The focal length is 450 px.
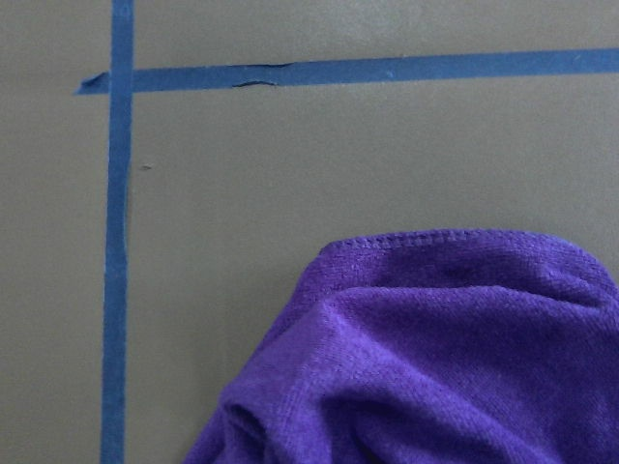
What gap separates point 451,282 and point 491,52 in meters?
0.10

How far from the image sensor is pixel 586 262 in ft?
0.52

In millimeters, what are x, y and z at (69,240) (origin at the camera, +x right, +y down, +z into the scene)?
(-100, 4, 185)

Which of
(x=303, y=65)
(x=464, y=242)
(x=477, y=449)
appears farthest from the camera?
(x=303, y=65)

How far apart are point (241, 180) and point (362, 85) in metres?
0.06

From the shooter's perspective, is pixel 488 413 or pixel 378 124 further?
pixel 378 124

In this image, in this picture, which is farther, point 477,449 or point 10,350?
point 10,350

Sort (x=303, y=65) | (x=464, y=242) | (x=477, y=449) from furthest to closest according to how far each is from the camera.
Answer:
(x=303, y=65)
(x=464, y=242)
(x=477, y=449)

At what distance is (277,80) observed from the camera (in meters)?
0.18

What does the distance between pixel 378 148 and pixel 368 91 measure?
2.4cm

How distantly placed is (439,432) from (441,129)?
11.1 centimetres

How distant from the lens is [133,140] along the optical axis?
0.610 ft

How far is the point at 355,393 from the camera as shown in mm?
132

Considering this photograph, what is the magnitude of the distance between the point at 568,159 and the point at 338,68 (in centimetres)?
9.8

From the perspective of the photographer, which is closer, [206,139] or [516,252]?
[516,252]

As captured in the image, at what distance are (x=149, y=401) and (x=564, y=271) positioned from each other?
16.3 centimetres

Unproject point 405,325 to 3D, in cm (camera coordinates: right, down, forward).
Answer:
(3.2, 3.2, 15.0)

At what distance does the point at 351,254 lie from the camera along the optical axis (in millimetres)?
166

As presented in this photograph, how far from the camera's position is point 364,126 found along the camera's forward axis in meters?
0.18

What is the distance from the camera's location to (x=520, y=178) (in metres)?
0.17

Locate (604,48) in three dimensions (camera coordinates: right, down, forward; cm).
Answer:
(11.6, -7.2, 17.7)

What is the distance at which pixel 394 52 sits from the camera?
18.2 cm

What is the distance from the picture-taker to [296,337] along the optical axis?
142mm
